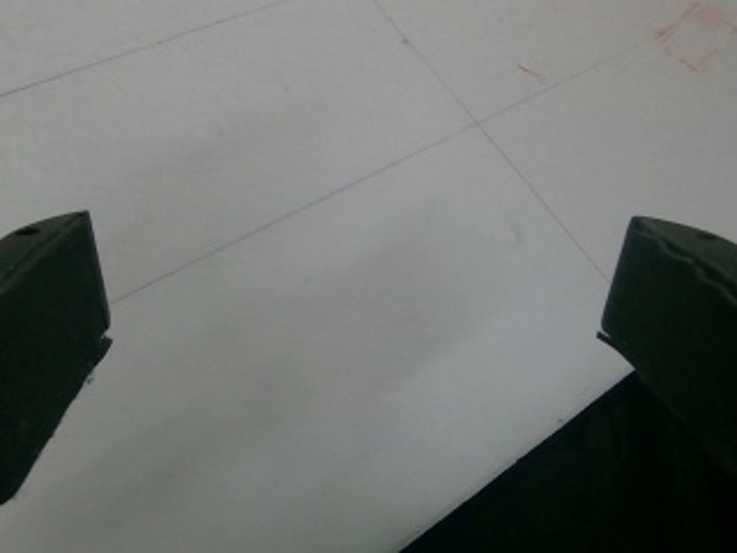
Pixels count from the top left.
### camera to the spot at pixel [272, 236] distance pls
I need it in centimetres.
17.1cm

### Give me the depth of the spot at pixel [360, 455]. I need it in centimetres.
15.0cm

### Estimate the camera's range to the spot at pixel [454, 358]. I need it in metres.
0.168m

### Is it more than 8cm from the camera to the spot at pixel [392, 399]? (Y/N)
Y

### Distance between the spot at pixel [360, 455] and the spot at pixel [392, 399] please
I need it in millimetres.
20mm

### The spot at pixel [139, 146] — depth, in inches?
6.8in

